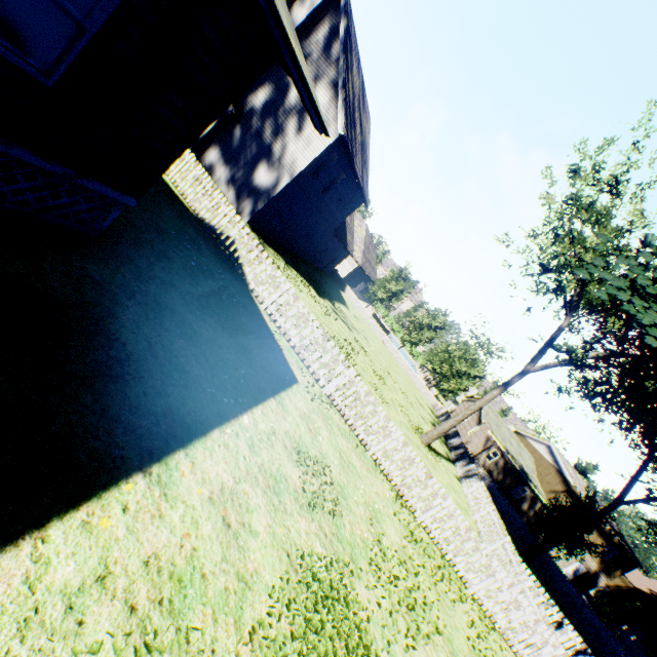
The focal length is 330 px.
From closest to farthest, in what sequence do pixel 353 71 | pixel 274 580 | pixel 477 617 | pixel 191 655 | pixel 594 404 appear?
1. pixel 191 655
2. pixel 274 580
3. pixel 477 617
4. pixel 594 404
5. pixel 353 71

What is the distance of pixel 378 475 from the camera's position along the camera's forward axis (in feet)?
33.2

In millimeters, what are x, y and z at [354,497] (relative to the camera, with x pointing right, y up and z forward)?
(627, -4046, 7871)

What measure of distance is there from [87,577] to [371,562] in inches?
217

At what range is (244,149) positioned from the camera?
18.3 metres

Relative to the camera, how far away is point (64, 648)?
8.25 feet

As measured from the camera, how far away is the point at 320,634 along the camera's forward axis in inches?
175

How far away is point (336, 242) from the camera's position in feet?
101

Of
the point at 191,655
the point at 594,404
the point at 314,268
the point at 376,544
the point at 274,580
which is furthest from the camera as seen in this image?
the point at 314,268

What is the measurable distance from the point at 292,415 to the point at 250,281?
17.6ft

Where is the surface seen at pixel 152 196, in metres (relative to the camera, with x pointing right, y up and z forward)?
(-5.24, 3.92, 9.77)

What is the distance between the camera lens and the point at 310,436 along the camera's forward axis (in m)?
8.12

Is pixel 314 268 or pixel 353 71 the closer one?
pixel 353 71

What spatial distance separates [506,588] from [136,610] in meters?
11.0

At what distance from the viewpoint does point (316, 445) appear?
8.10 m

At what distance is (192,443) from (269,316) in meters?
6.89

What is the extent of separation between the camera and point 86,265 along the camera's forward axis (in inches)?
216

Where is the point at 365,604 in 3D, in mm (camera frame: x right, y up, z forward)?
(655, -4821, 5746)

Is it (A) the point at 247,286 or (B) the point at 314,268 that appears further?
(B) the point at 314,268

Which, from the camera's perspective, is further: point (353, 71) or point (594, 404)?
point (353, 71)

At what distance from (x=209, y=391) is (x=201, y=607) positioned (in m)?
3.20

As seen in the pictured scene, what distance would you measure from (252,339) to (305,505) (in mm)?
4479

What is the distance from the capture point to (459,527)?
1002 cm
